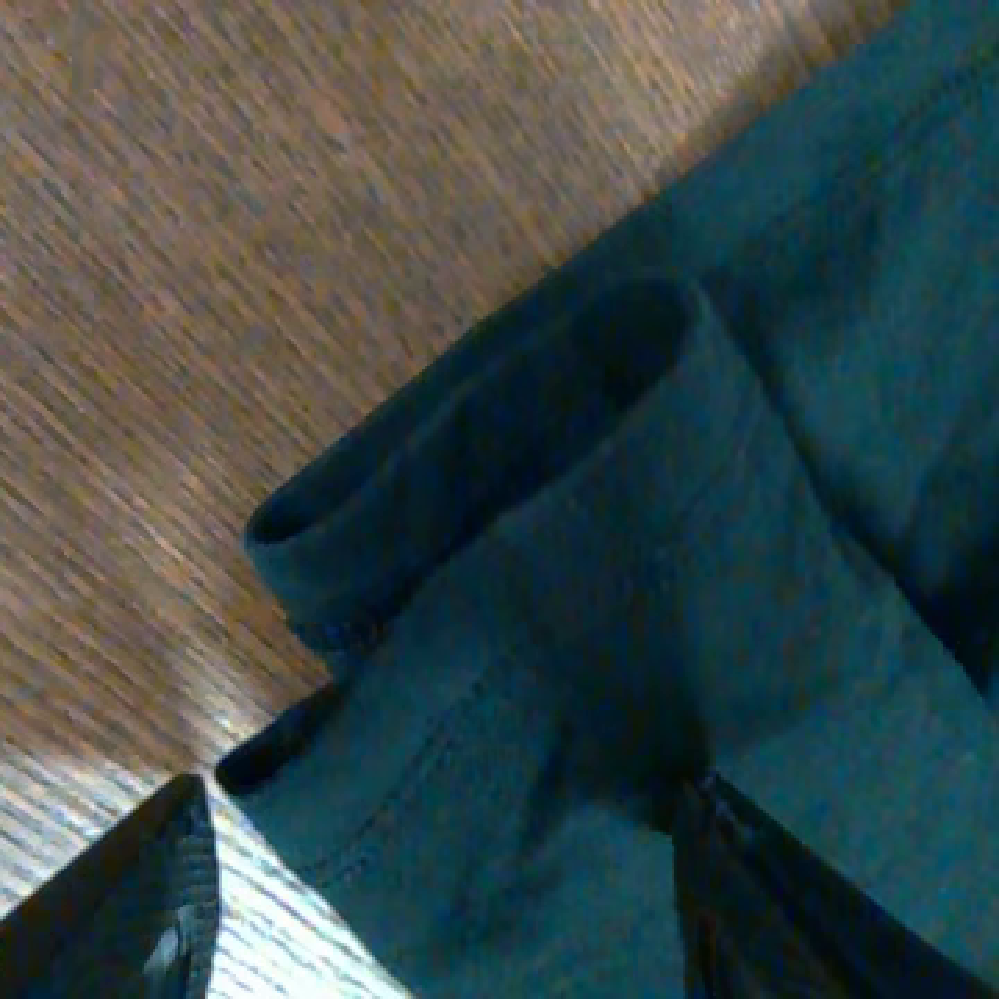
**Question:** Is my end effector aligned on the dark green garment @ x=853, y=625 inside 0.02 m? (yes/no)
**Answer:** No

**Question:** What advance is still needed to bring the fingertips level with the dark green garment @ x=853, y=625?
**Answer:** 0.7 in

